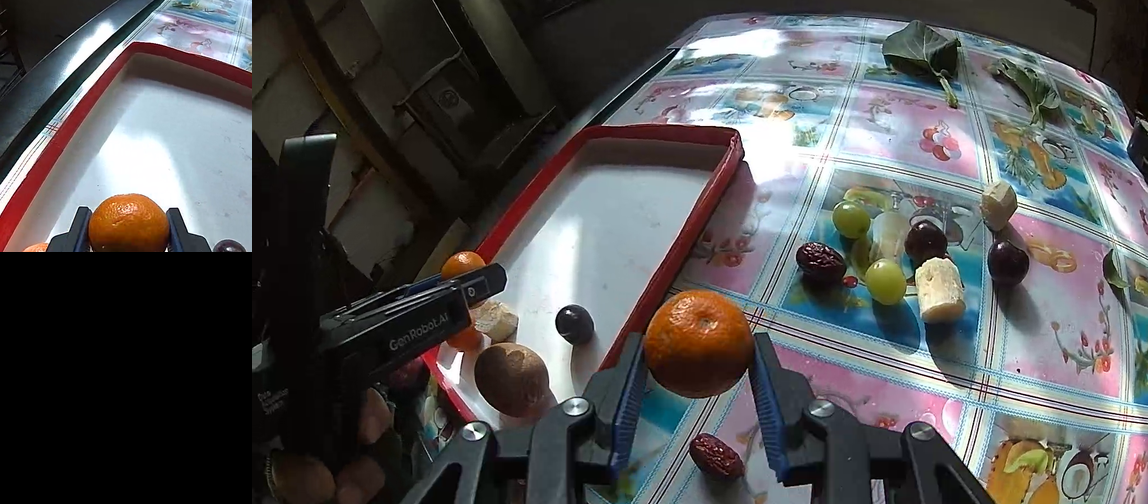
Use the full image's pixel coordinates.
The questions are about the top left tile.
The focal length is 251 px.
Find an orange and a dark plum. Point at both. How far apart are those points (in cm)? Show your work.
Orange: pixel (128, 232), depth ≈ 9.5 cm
Dark plum: pixel (231, 251), depth ≈ 14.5 cm
Gap in the image plane ≈ 7.6 cm
Depth gap = 14.5 − 9.5 = 5.0 cm
Straight-line distance = √(gap in the image plane² + depth gap²) = √(7.6² + 5.0²) = 9.1 cm
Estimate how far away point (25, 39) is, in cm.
171.8
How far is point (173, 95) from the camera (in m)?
0.26
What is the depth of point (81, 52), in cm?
30.6
